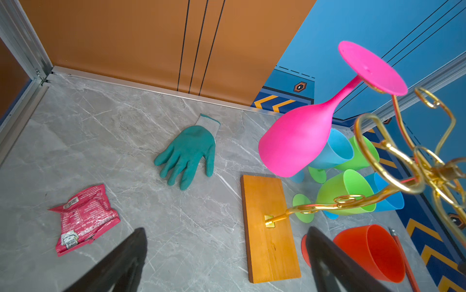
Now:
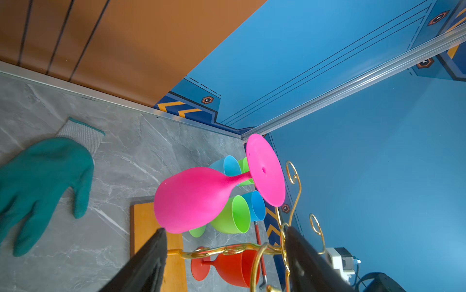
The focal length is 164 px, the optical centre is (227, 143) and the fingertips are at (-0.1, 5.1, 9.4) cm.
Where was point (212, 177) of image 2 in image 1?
[308, 108]
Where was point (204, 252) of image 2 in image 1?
[311, 206]
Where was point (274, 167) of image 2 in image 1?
[379, 67]
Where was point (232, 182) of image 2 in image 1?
[332, 105]
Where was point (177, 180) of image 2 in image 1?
[277, 123]
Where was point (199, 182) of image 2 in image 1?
[296, 114]
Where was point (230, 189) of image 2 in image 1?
[329, 113]
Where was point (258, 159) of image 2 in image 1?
[360, 62]
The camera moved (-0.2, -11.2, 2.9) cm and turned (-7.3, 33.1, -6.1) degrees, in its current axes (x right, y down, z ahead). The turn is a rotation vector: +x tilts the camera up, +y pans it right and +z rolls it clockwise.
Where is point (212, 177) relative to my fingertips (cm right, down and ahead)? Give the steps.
Match in image 1: (308, 108)
Lens distortion: small
With the camera's turn undone = (308, 108) rotated by (7.3, -33.1, 6.1) degrees = (212, 93)
Parallax in y = 93 - 177 = -84 px
Pixels from centre = 93 - 143 = -50 px
Depth = (focal length * move down - pixels from centre * move ahead) / parallax = (164 * (-11.2) - (-50) * 2.9) / (-84) = (-1836.8 - (-145)) / (-84) = -1691.8 / (-84) = 20.1 cm
Right of the camera ≈ -1.9 cm
Down from the camera ≈ 4.0 cm
Offset = (right, down, depth) - fingertips = (-1.9, 4.0, 20.1) - (-0.1, 5.1, 9.4) = (-1.8, -1.1, 10.7) cm
Would closing now pinch that exact spot? no
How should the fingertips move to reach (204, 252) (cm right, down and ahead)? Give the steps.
Match in image 1: (311, 206)
Lens distortion: small
With the camera's turn undone = (311, 206) rotated by (7.3, -33.1, 6.1) degrees = (204, 181)
Parallax in y = 181 - 252 = -71 px
Pixels from centre = 181 - 143 = 38 px
Depth = (focal length * move down - pixels from centre * move ahead) / parallax = (164 * (-11.2) - 38 * 2.9) / (-71) = (-1836.8 - 110.2) / (-71) = -1947 / (-71) = 27.4 cm
Right of the camera ≈ -3.9 cm
Down from the camera ≈ 17.1 cm
Offset = (right, down, depth) - fingertips = (-3.9, 17.1, 27.4) - (-0.1, 5.1, 9.4) = (-3.8, 12.0, 18.0) cm
Would closing now pinch that exact spot? no
